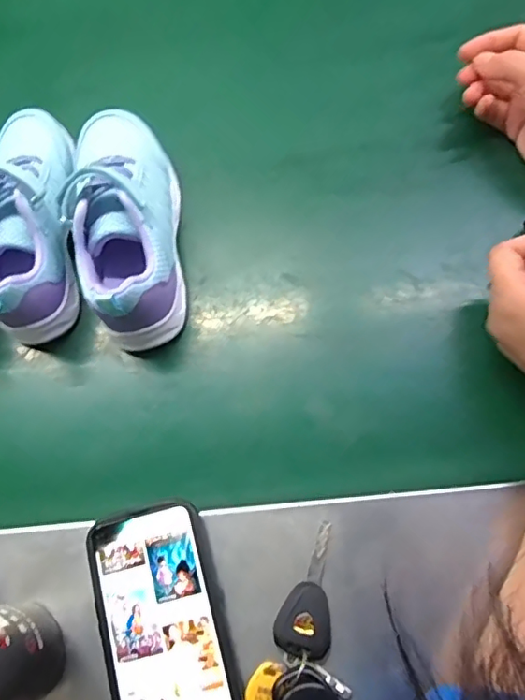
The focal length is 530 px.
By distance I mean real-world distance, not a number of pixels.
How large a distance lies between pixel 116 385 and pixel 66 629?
18.3cm

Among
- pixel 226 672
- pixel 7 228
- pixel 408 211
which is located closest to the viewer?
pixel 226 672

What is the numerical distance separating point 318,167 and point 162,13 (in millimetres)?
246

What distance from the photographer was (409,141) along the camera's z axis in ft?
1.545

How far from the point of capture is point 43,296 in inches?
15.42

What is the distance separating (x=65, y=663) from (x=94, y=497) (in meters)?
0.114

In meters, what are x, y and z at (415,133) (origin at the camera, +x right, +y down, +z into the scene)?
(0.123, -0.178, 0.473)

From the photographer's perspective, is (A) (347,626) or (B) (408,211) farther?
(B) (408,211)

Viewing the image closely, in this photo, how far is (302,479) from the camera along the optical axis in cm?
37.0

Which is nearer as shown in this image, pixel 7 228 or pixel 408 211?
pixel 7 228

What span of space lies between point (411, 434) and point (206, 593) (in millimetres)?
176

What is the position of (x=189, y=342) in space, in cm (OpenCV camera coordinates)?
(-6.0, -0.5, 42.3)

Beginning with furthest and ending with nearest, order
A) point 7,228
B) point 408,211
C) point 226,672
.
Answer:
point 408,211, point 7,228, point 226,672

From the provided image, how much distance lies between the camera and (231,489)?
36.9 centimetres

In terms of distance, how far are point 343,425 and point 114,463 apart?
173 mm

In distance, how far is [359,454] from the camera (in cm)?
37.6

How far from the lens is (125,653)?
316 millimetres

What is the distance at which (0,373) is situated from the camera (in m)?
0.432

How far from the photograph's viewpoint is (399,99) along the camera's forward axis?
493mm

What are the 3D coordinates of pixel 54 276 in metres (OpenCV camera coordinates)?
(-0.163, -0.056, 0.401)

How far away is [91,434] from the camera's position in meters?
0.403

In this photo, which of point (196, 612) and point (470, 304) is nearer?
point (196, 612)
